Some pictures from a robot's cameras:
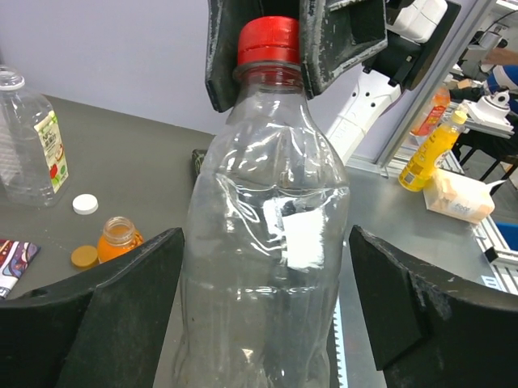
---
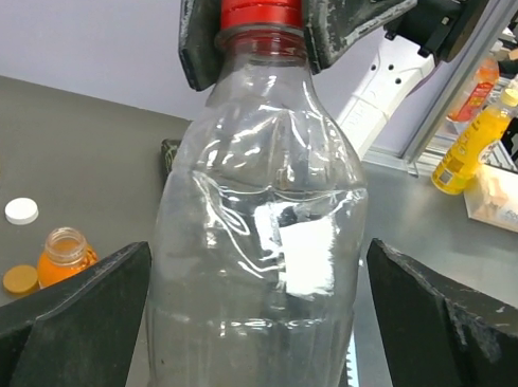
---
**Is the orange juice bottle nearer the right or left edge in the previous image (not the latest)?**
right

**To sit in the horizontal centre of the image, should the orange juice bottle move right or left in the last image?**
left

